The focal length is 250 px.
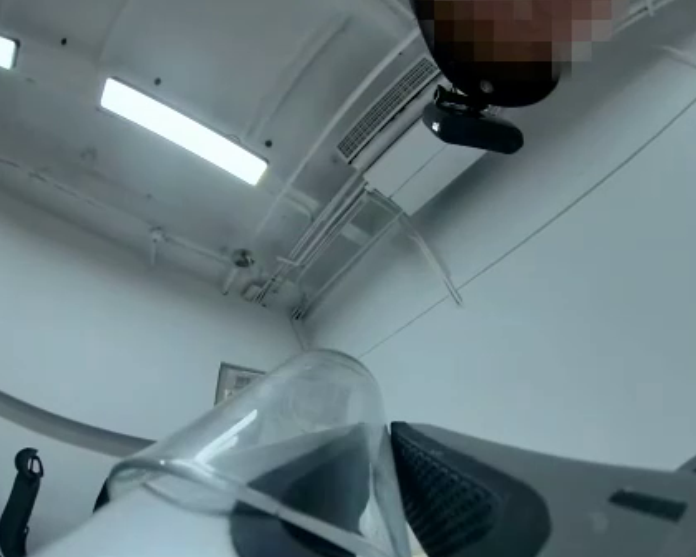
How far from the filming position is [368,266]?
7.739ft

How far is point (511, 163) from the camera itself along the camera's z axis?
153.7 centimetres

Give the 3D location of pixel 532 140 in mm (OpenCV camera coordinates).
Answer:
(1310, -1052, 1443)

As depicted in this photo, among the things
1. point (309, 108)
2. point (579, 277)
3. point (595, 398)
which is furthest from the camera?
point (309, 108)

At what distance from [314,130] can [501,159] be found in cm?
146.8

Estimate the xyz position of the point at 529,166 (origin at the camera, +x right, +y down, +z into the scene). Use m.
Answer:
(1.212, -0.799, 1.400)

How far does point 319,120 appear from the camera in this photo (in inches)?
72.26

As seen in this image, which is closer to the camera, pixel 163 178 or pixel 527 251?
pixel 527 251

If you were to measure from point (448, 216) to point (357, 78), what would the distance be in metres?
1.258

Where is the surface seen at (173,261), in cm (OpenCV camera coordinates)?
(-169.7, -19.5, 222.0)

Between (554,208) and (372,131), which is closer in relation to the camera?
(554,208)

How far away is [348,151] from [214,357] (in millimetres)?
1955

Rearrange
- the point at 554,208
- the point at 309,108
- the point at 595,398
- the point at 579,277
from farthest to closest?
the point at 309,108
the point at 554,208
the point at 579,277
the point at 595,398

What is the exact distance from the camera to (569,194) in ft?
3.651

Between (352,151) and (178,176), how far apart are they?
143.3 centimetres

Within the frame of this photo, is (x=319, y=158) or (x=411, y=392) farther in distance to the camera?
(x=319, y=158)

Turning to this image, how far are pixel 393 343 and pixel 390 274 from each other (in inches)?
23.80

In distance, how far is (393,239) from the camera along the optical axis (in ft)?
7.286

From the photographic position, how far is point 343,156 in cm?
161.5

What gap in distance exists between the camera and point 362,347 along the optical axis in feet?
6.529

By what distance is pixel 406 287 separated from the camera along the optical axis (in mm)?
1865

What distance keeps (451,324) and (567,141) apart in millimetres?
1474

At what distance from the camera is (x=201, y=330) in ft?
6.814
